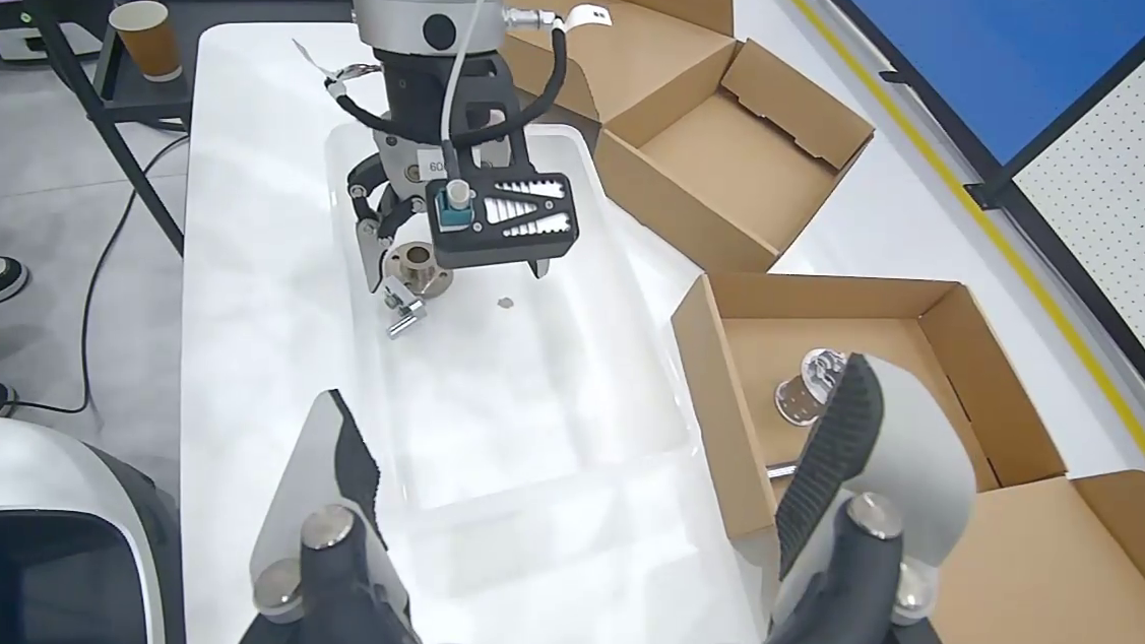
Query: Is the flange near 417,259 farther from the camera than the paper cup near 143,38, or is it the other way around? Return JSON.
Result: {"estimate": "paper cup"}
